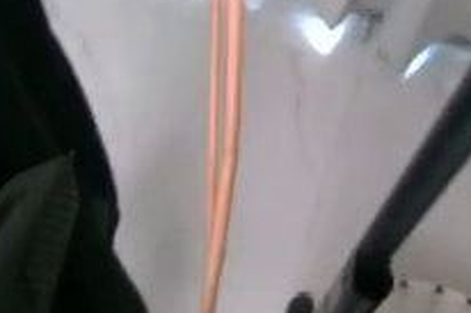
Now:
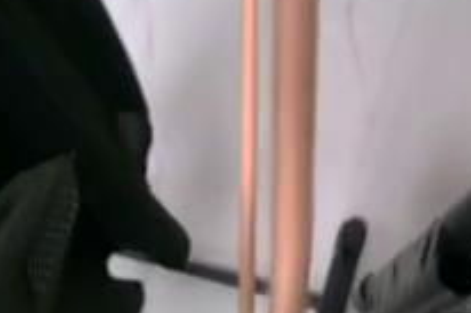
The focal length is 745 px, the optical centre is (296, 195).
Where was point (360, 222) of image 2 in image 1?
[307, 298]
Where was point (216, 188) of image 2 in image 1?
[175, 268]
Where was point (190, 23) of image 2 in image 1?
[154, 118]
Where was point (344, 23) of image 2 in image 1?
[293, 120]
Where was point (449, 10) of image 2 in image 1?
[387, 109]
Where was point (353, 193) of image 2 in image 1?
[302, 271]
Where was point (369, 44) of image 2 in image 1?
[316, 138]
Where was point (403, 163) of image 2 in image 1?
[347, 244]
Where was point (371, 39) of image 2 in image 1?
[318, 134]
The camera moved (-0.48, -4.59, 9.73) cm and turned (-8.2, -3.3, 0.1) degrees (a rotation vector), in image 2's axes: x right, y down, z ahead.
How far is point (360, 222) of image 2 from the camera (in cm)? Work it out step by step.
Same point in image 1: (307, 298)
Lens distortion: small
With the camera's turn undone = (307, 298) rotated by (8.2, 3.3, -0.1) degrees = (350, 191)
Shift in y = 191 - 222 = -31 px
Pixels from centre = 191 - 195 = -4 px
Depth = (focal length * move down - pixels from centre * move ahead) / shift = (745 * (-4.59) - (-4) * 9.73) / (-31) = (-3419.55 - (-38.92)) / (-31) = -3380.63 / (-31) = 109.1 cm
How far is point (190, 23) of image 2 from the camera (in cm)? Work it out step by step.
Same point in image 1: (154, 118)
Lens distortion: small
With the camera's turn undone = (154, 118) rotated by (8.2, 3.3, -0.1) degrees = (195, 9)
Shift in y = 9 - 23 = -14 px
Pixels from centre = 9 - 195 = -186 px
Depth = (focal length * move down - pixels from centre * move ahead) / shift = (745 * (-4.59) - (-186) * 9.73) / (-14) = (-3419.55 - (-1809.78)) / (-14) = -1609.77 / (-14) = 115.0 cm
